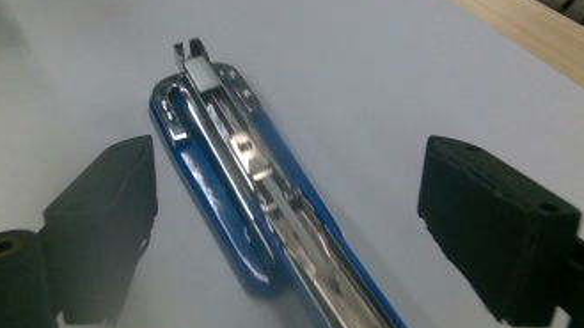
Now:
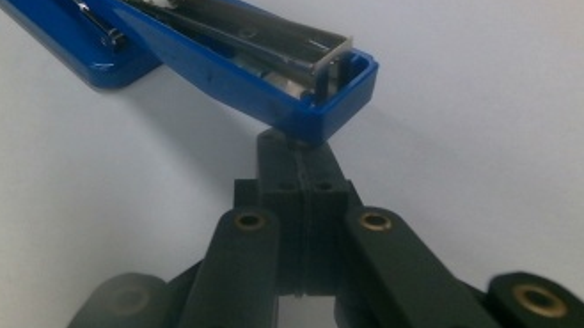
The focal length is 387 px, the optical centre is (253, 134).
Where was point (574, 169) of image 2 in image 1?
out of view
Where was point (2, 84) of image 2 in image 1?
[173, 265]
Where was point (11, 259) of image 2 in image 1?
out of view
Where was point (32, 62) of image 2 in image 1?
[198, 247]
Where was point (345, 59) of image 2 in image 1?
moved
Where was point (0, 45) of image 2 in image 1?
[175, 220]
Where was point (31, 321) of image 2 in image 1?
out of view
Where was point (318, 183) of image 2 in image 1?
on the gripper
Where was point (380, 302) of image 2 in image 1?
on the gripper
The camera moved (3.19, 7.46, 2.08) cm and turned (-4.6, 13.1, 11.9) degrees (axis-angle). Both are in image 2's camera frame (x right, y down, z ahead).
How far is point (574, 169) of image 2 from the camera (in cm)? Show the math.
Same point in image 1: out of view, so can't triangulate
Depth: about 13.9 cm
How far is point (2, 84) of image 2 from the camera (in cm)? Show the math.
Same point in image 1: (173, 265)
Lens distortion: small
Without the rotation = (173, 265) rotated by (4.6, -13.1, -11.9) degrees = (106, 262)
Shift in y = 262 - 84 = 178 px
Pixels from centre = 262 - 134 = 128 px
Depth = (focal length * move down - pixels from centre * move ahead) / shift = (387 * 7.46 - 128 * 2.08) / 178 = (2887.02 - 266.24) / 178 = 2620.78 / 178 = 14.7 cm
